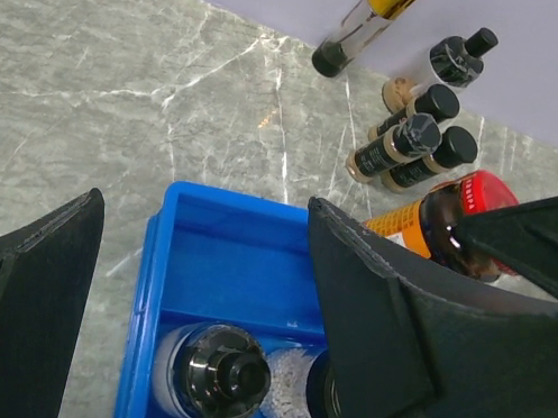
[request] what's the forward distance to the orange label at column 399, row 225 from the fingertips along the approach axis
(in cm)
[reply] 6.8 cm
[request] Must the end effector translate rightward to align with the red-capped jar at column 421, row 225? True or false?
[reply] True
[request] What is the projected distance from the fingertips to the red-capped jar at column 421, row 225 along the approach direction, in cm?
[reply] 5.9 cm
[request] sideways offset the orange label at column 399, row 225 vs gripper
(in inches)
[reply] Right: 4.8 in
